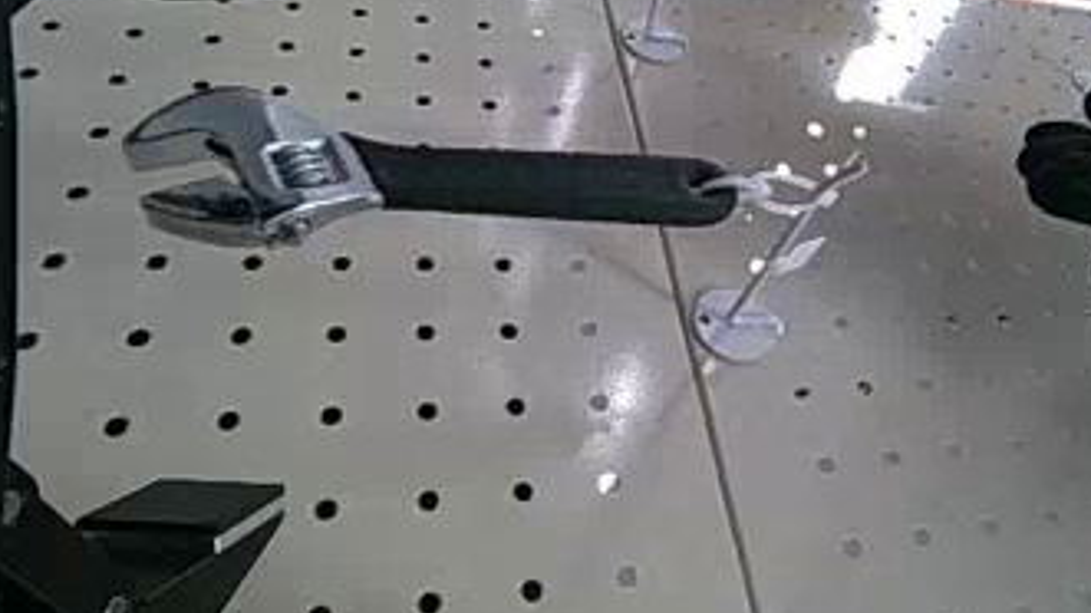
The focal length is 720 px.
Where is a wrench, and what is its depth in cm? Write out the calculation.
Pixel: (318, 176)
Opposite edges: (130, 166), (716, 166)
Span in the image = 716 - 130 = 586 px
Physical span: about 14.5 cm
Distance from the camera = focal length * physical span / span in the image = 720 * 14.5 / 586 = 17.8 cm
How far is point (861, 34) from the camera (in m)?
0.448
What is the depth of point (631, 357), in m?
0.263
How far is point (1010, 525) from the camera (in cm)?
26.3
